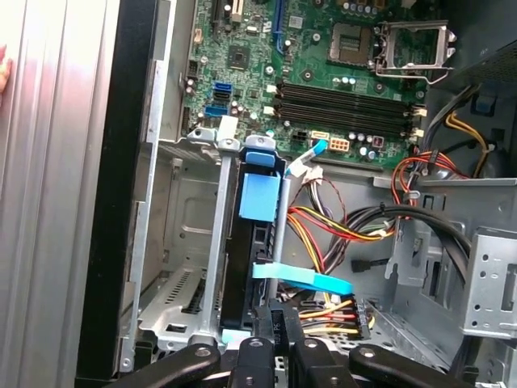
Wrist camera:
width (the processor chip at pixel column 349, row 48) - 0.038 m.
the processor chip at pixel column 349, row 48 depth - 0.322 m.
